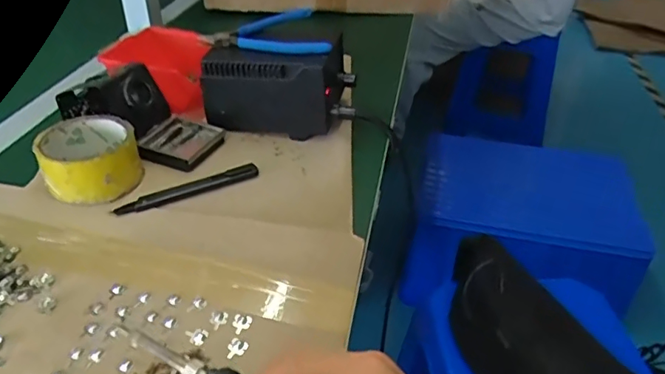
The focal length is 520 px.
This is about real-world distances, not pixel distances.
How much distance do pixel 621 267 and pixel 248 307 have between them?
1091 mm

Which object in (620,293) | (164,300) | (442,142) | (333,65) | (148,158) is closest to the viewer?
(164,300)

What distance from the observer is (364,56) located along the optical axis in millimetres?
960

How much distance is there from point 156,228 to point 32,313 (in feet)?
0.37

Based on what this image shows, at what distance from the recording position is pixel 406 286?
4.435 feet

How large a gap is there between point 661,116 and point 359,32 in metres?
2.18

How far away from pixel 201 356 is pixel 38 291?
142 millimetres

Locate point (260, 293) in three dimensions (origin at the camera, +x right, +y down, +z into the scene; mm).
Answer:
(-56, 82, 403)

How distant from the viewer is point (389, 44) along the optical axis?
953 millimetres

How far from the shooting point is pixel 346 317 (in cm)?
38.4

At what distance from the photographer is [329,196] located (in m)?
0.50

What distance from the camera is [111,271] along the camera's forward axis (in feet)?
1.36

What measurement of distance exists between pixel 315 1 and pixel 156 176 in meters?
0.52

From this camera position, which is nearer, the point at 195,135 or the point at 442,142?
the point at 195,135

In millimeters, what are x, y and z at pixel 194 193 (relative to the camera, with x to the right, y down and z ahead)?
(-132, 6, 499)

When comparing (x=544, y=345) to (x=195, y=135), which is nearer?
(x=195, y=135)

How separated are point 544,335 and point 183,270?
45.4 cm

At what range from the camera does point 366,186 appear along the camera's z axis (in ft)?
2.00

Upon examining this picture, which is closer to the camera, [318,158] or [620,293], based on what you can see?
[318,158]

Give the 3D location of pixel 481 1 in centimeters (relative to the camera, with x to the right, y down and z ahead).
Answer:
(47.6, -59.4, 166.8)

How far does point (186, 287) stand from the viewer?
1.325ft

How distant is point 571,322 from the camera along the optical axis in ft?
2.15

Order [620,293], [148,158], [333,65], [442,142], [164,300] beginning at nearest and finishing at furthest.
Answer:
1. [164,300]
2. [148,158]
3. [333,65]
4. [620,293]
5. [442,142]
